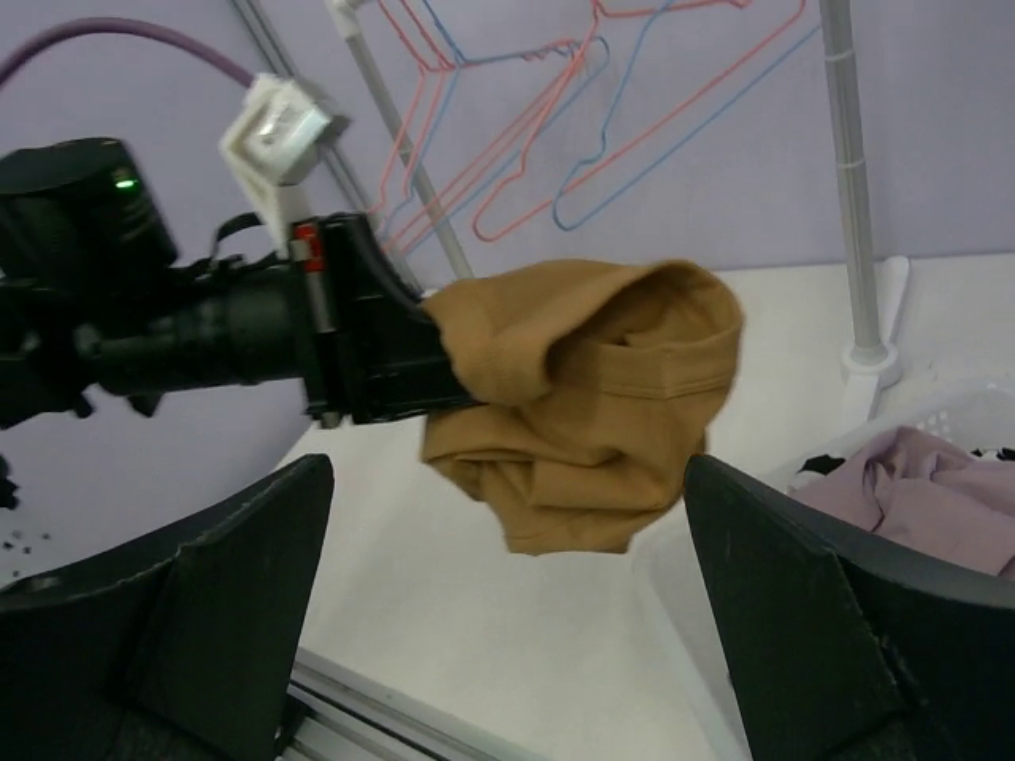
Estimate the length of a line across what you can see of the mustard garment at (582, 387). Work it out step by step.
Actual span ≈ 14.3 cm
Opposite edges: (580, 549), (584, 261)
Span in the image = √((584 − 580)² + (549 − 261)²) = 288 px
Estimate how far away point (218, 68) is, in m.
0.938
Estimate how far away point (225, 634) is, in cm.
9.5
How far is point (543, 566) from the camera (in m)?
0.668
